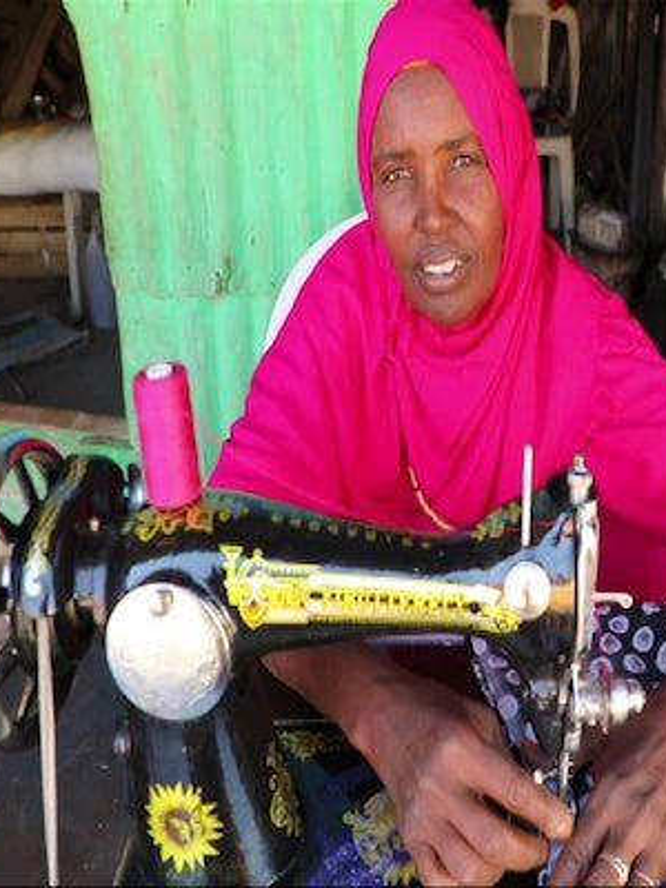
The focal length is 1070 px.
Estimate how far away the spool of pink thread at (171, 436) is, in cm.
85.2
